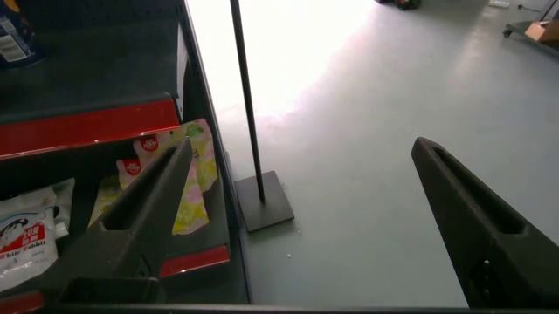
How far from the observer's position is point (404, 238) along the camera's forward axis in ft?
4.160

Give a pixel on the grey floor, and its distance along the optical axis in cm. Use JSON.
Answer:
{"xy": [376, 104], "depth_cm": 189.3}

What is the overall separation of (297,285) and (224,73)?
5.067 feet

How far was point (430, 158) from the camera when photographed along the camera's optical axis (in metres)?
0.109

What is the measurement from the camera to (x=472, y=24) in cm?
260.8

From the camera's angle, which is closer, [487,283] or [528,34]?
[487,283]

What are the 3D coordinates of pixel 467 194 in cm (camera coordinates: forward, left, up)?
(9.2, -6.0, -1.2)

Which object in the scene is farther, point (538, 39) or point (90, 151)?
point (538, 39)

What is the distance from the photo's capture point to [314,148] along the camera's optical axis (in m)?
1.625

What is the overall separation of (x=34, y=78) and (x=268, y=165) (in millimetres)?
1182

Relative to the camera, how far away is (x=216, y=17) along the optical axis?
264.4 cm

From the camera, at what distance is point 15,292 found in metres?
0.603

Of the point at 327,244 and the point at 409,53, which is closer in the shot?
the point at 327,244

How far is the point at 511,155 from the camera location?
1.618 metres

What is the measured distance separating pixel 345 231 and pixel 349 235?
0.024 meters

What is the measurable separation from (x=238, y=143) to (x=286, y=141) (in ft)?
0.905

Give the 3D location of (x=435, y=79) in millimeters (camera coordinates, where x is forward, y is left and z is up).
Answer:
(2071, -1129, 559)

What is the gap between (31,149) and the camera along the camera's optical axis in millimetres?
347
